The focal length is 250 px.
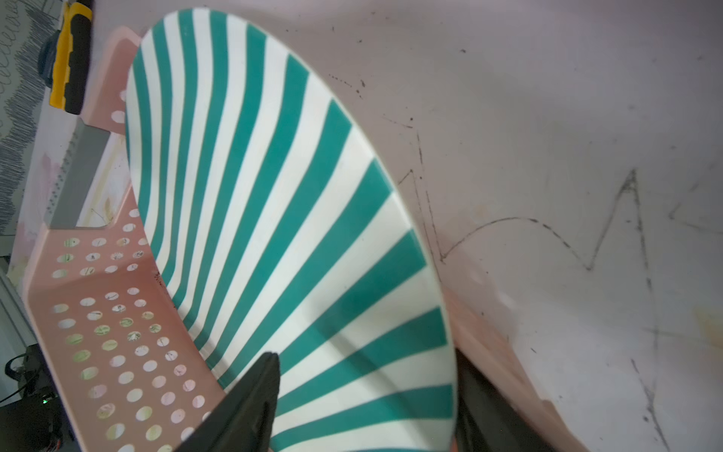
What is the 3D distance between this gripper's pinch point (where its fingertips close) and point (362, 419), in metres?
0.030

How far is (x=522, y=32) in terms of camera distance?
14.3cm

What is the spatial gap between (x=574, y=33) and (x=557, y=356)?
0.160 m

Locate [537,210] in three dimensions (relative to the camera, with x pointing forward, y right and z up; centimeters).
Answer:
(13.8, 9.8, 0.5)

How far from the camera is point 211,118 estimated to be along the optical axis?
0.106 m

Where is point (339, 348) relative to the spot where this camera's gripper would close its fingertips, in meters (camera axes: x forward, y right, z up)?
(0.009, -0.008, 0.002)

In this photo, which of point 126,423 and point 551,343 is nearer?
point 551,343

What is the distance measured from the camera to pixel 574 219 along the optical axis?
0.132 meters

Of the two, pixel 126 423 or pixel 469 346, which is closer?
pixel 469 346

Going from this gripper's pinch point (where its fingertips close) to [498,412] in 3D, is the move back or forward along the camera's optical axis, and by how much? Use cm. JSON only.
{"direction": "back", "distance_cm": 3.2}

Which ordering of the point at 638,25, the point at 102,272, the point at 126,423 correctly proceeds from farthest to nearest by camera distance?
the point at 102,272 > the point at 126,423 > the point at 638,25

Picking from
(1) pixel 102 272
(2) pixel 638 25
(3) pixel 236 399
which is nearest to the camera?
(3) pixel 236 399

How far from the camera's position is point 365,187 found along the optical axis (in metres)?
0.072

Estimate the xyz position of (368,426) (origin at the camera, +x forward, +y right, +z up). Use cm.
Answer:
(10.5, 0.4, -8.0)

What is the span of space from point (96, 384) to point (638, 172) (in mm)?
328

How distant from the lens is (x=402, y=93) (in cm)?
16.9

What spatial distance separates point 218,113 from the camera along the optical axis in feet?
0.334

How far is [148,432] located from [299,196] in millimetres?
182

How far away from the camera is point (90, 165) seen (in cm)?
17.6

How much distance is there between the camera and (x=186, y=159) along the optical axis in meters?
0.129

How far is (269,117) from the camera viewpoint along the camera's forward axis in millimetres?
86

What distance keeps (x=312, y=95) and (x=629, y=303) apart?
6.67 inches

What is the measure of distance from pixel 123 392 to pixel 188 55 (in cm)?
19.6

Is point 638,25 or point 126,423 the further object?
point 126,423

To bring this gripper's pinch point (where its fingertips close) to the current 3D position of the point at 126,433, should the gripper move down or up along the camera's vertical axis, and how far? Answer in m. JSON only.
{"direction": "down", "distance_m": 0.068}

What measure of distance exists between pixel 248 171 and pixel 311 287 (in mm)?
51

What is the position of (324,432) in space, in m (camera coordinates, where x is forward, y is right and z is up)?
(0.125, -0.017, -0.097)
